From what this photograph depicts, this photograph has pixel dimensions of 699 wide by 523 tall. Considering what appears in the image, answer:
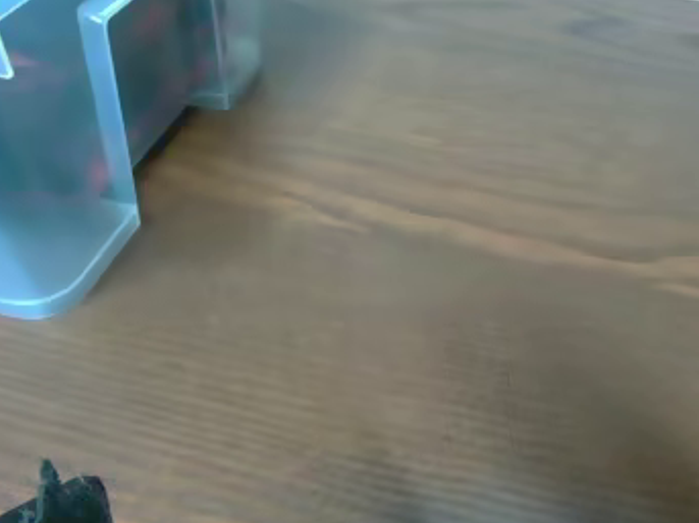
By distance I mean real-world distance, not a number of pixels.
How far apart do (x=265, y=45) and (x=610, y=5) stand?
271 mm

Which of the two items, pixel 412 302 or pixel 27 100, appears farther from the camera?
pixel 412 302

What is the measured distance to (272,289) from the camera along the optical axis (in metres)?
0.302

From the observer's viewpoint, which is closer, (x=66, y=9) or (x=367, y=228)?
(x=66, y=9)

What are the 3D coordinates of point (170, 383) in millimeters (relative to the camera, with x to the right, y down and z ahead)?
(-69, 48, 269)

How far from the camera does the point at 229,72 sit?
1.337 feet

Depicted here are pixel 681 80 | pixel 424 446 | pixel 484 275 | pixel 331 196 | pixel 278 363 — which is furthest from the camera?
pixel 681 80

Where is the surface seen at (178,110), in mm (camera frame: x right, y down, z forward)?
(-92, -82, 380)

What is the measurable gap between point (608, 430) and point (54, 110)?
9.59 inches

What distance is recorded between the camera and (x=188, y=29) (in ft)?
1.174

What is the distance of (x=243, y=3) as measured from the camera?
0.507m

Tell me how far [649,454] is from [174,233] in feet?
0.772

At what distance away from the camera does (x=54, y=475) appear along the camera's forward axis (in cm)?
22.6

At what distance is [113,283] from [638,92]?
335mm

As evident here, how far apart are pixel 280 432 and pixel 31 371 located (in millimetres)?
104

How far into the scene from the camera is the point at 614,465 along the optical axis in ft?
0.766

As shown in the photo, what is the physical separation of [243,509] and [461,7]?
0.408 meters

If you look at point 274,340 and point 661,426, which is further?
point 274,340

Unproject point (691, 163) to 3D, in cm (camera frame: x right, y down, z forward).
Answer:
(19.8, -5.7, 36.3)

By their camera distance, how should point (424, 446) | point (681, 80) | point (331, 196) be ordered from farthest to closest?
1. point (681, 80)
2. point (331, 196)
3. point (424, 446)

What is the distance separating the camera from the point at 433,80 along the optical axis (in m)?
0.429

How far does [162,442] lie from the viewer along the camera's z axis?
0.250 meters

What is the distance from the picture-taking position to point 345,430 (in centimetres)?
25.0
